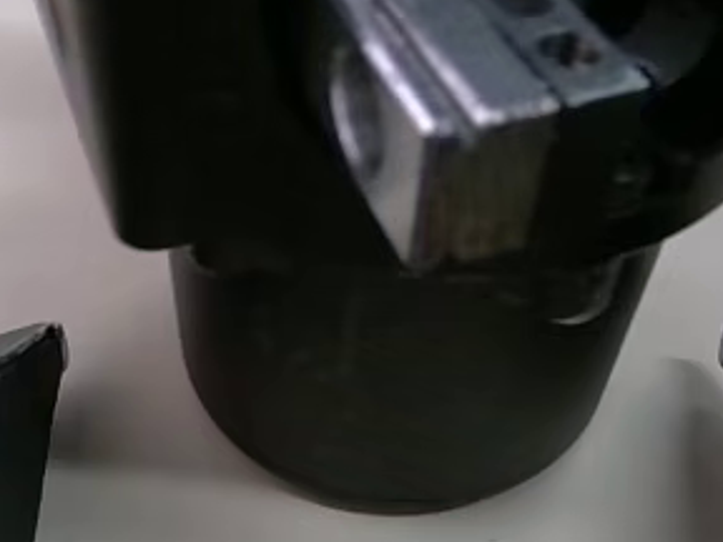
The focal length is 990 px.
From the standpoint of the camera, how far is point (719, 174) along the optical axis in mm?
69

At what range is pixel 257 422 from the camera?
93 mm

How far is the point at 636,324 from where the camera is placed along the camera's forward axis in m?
0.114

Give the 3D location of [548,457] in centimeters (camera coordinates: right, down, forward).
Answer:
(1.8, 1.9, 9.9)

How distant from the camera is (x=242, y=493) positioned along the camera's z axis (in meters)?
0.096

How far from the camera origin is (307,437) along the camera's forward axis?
91 millimetres

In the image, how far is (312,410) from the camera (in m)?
0.088

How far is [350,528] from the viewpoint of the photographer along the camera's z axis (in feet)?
0.309

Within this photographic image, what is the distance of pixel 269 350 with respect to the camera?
8.5cm

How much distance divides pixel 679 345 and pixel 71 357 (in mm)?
67

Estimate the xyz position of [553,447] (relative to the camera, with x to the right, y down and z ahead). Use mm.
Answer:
(19, 17, 99)

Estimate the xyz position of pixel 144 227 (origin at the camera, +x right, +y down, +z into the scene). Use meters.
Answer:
(-0.014, -0.003, 0.061)

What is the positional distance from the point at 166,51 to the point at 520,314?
3.8 cm

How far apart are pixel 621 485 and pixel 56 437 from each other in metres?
0.057

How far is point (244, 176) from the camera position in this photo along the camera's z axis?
6.1 centimetres

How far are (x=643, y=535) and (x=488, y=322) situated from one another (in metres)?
0.032

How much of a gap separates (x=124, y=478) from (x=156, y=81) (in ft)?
0.173
